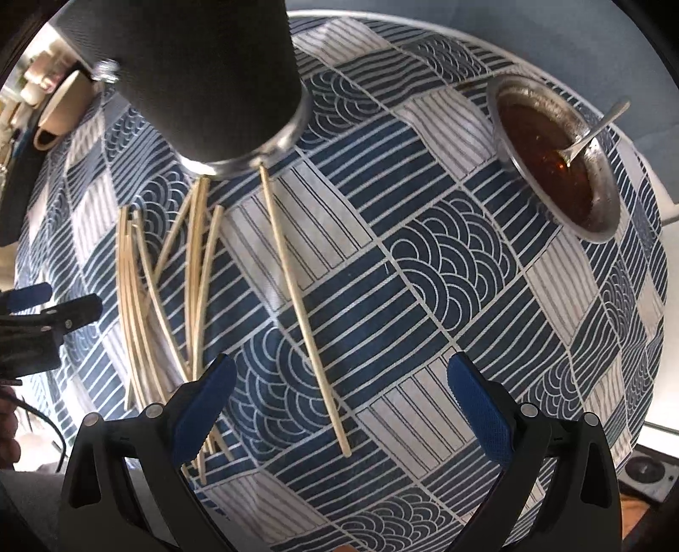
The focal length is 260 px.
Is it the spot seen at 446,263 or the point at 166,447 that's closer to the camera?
the point at 166,447
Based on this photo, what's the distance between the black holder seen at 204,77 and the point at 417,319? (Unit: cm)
17.2 centimetres
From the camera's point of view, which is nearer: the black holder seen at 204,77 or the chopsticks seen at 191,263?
the black holder
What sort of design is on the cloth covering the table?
It has a patchwork of diamond-shaped blocks filled with stripes and overlapping wave-like arcs.
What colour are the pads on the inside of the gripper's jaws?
Dark blue
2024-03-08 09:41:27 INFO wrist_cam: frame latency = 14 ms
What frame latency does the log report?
14 ms
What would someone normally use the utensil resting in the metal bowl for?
It is normally used for scooping, stirring or serving food.
